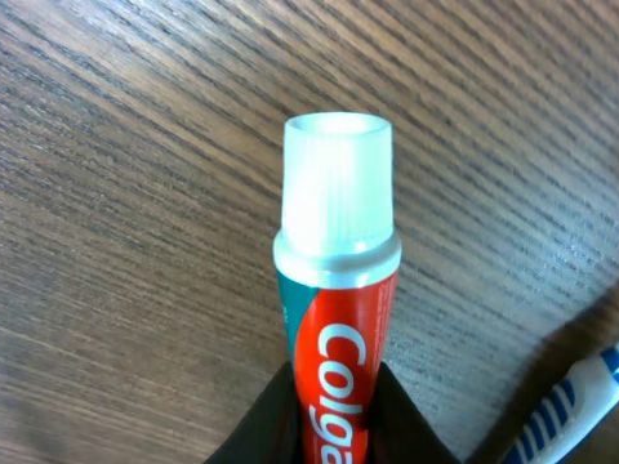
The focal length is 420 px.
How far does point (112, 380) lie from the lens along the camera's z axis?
0.339 ft

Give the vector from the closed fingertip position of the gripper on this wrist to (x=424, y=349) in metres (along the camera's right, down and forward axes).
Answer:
(0.022, -0.005, 0.005)

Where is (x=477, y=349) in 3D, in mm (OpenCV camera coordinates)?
(41, 29, 100)

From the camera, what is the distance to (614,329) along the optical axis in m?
0.098

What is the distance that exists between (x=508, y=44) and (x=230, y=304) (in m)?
0.076

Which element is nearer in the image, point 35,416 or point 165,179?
point 165,179

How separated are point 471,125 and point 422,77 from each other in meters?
0.013

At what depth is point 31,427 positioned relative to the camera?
0.110m

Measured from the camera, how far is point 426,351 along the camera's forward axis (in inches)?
3.93

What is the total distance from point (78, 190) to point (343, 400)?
64mm

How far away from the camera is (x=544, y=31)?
0.233 ft

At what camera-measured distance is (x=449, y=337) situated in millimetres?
98

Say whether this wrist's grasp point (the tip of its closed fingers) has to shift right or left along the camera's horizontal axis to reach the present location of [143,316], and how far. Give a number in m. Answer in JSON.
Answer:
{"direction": "left", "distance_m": 0.043}

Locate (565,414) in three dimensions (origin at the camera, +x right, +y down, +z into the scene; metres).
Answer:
(0.063, 0.045, 0.097)

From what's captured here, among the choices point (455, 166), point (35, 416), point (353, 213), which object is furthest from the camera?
point (35, 416)

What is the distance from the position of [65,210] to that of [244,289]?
38 mm

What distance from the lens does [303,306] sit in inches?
2.42

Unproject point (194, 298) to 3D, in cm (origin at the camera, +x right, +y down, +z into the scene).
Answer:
(-2.5, 1.5, 9.4)

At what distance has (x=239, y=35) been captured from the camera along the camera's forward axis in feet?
0.236

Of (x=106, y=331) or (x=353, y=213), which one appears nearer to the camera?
(x=353, y=213)

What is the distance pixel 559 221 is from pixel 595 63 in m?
0.031

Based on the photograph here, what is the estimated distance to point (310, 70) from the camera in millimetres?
74

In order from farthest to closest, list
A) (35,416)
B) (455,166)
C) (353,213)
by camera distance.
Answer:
(35,416), (455,166), (353,213)

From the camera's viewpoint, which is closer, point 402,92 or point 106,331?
point 402,92

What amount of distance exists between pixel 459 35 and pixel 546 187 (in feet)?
0.117

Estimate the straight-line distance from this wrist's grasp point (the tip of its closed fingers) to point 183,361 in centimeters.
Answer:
3.6
